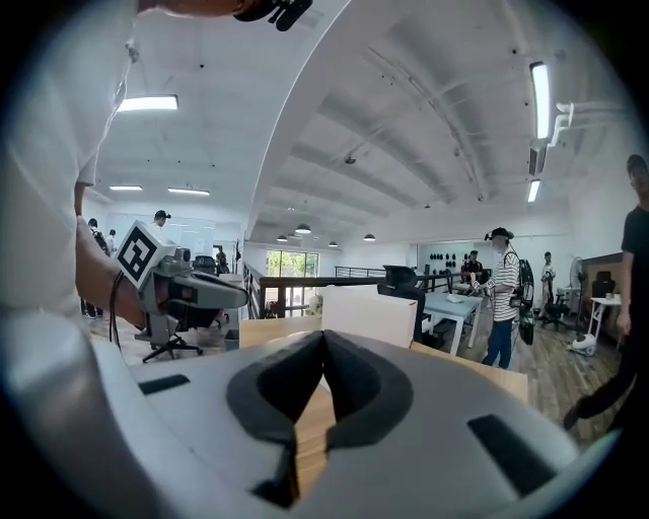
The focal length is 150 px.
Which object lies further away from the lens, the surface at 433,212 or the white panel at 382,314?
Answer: The surface at 433,212
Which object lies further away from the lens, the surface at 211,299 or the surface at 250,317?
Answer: The surface at 250,317
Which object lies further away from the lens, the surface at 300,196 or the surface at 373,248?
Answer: The surface at 373,248
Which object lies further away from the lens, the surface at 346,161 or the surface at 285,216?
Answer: The surface at 285,216
